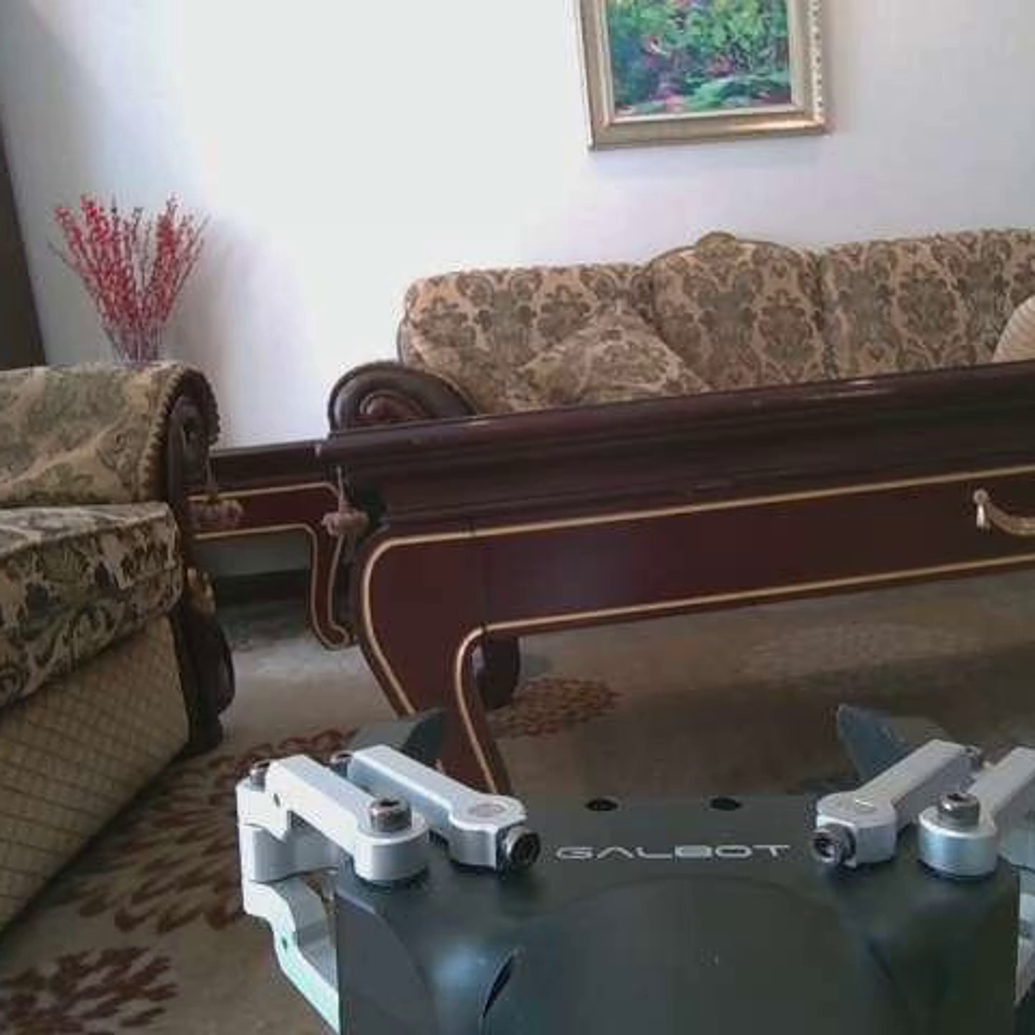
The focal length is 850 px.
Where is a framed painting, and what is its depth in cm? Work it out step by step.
Pixel: (675, 70)
Opposite edges: (584, 74), (819, 62)
Size in pixels = √((819 - 584)² + (74 - 62)²) = 235 px
Physical size ≈ 78.5 cm
Depth = focal length × physical size / size in pixels = 850 × 78.5 / 235 = 283.9 cm
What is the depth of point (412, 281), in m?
2.784
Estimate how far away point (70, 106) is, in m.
2.607
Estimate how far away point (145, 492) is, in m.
1.271
